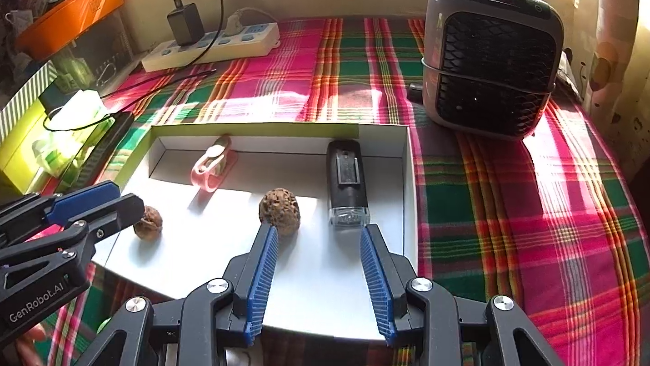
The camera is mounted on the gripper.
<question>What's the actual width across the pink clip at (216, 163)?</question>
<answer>2.5 cm</answer>
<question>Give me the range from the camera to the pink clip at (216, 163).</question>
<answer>21.6 cm</answer>
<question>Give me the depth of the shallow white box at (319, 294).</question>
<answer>15.8 cm</answer>
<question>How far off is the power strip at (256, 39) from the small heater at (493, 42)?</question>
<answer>31.1 cm</answer>
